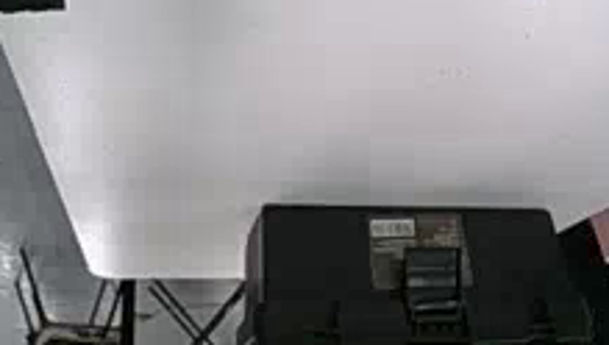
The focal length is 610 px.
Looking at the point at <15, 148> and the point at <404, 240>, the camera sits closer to the point at <404, 240>.
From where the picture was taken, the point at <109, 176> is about 534 millimetres away.
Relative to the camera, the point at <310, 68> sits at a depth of 396 millimetres.
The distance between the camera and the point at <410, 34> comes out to 370 millimetres.
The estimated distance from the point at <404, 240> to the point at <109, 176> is 299 millimetres.
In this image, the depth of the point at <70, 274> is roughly 3688 millimetres.
